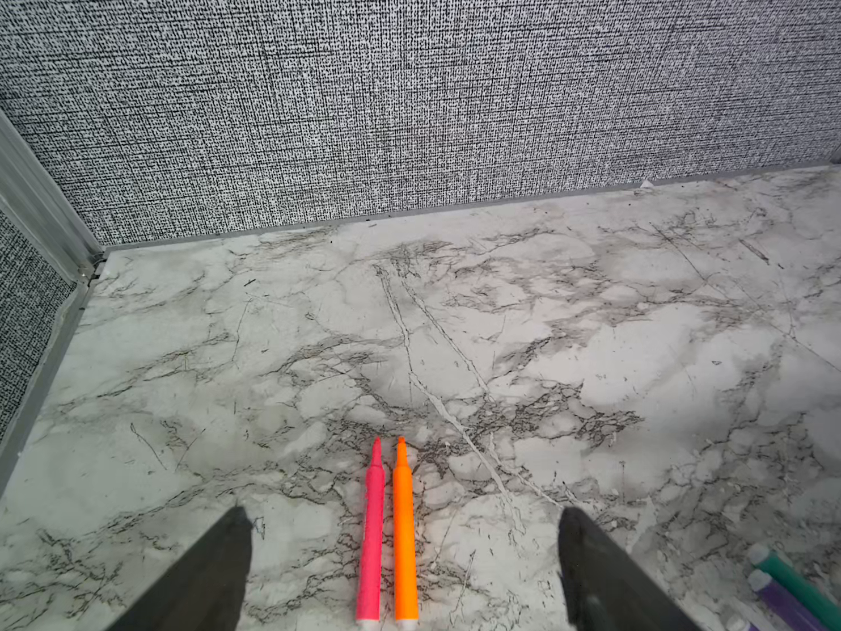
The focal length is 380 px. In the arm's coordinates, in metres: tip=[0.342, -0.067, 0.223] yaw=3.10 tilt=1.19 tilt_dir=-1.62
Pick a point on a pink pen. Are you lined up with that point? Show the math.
Pink pen: pixel (367, 618)
Going straight down, the gripper lands at: (400, 615)
Gap right in the image ≈ -0.022 m
Gap up in the image ≈ -0.002 m
Image right, in the arm's axes = (cos(yaw), sin(yaw)) = (cos(3.10), sin(3.10)) = (-0.999, 0.042)
Image up, in the arm's axes = (-sin(yaw), cos(yaw)) = (-0.042, -0.999)
Move = gap right · image right + gap up · image up = -0.022 · (-0.999, 0.042) + (-0.002) · (-0.042, -0.999) = (0.022, 0.001) m
New position = tip + move = (0.342, -0.067) + (0.022, 0.001) = (0.364, -0.066) m
Distance to move = √(0.022² + 0.001²) = 0.022 m
Lined up (within 0.02 m)? 0.022 ≥ 0.02, so no
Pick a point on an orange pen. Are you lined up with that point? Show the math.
Orange pen: pixel (401, 476)
Going straight down, the gripper lands at: (400, 615)
Gap right in the image ≈ 0.002 m
Gap up in the image ≈ 0.083 m
Image right, in the arm's axes = (cos(yaw), sin(yaw)) = (cos(3.10), sin(3.10)) = (-0.999, 0.042)
Image up, in the arm's axes = (-sin(yaw), cos(yaw)) = (-0.042, -0.999)
Move = gap right · image right + gap up · image up = 0.002 · (-0.999, 0.042) + 0.083 · (-0.042, -0.999) = (-0.005, -0.083) m
New position = tip + move = (0.342, -0.067) + (-0.005, -0.083) = (0.337, -0.150) m
Distance to move = √((-0.005)² + (-0.083)²) = 0.083 m
Lined up (within 0.02 m)? 0.083 ≥ 0.02, so no
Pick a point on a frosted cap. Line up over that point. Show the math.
Frosted cap: pixel (760, 580)
Going straight down, the gripper lands at: (400, 615)
Gap right in the image ≈ 0.253 m
Gap up in the image ≈ 0.017 m
Image right, in the arm's axes = (cos(yaw), sin(yaw)) = (cos(3.10), sin(3.10)) = (-0.999, 0.042)
Image up, in the arm's axes = (-sin(yaw), cos(yaw)) = (-0.042, -0.999)
Move = gap right · image right + gap up · image up = 0.253 · (-0.999, 0.042) + 0.017 · (-0.042, -0.999) = (-0.253, -0.006) m
New position = tip + move = (0.342, -0.067) + (-0.253, -0.006) = (0.089, -0.073) m
Distance to move = √((-0.253)² + (-0.006)²) = 0.253 m
Lined up already (within 0.02 m)? 0.253 ≥ 0.02, so no
